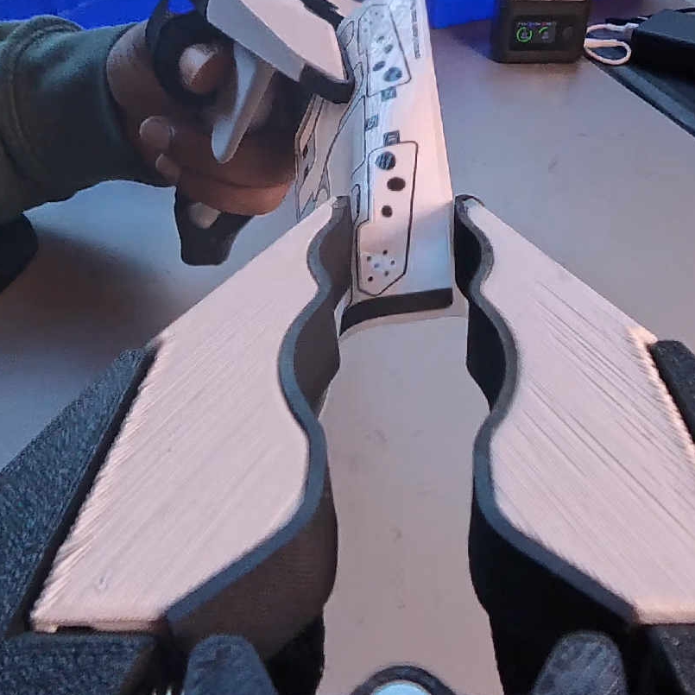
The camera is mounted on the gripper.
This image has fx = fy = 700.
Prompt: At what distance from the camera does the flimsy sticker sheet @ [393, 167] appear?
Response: ~15.4 centimetres

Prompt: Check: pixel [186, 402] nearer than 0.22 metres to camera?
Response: yes

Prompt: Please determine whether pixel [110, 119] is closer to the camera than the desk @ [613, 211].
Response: yes

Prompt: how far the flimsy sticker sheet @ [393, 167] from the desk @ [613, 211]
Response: ~29.5 centimetres

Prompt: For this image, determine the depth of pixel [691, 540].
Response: ~6.9 centimetres

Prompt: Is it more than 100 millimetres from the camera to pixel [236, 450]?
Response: no

